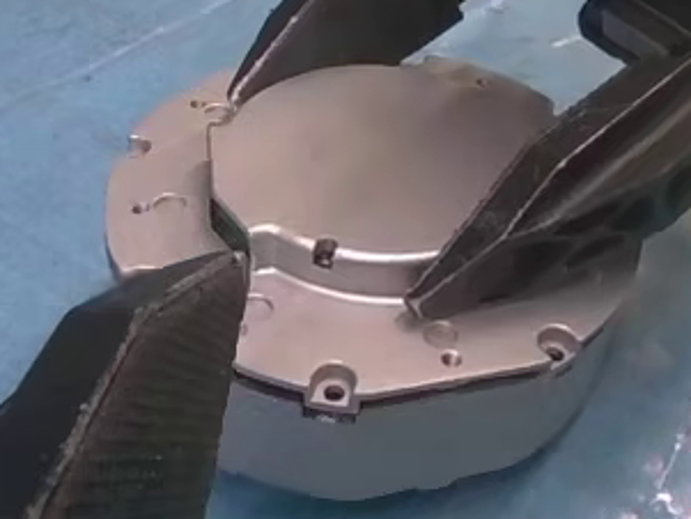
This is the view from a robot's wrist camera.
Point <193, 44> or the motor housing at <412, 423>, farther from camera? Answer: Point <193, 44>.
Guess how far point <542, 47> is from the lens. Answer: 0.263 m.
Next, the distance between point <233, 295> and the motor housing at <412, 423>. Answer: 0.040 m.
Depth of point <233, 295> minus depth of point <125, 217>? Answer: -0.047 m.
